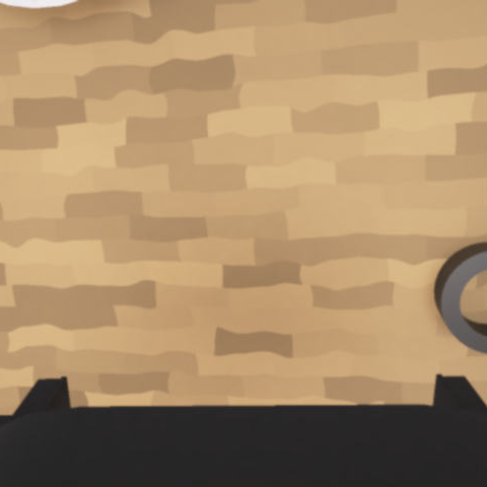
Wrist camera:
end effector approach offset of the spot at pixel (245, 154): 13.8 centimeters.
range to the spot at pixel (353, 135) from gripper tips: 14.8 centimeters.
Camera frame vertical offset sign from the gripper axis for the spot at pixel (245, 154): Up.
side offset from the gripper to the spot at pixel (245, 154): Left 0.3 centimeters.
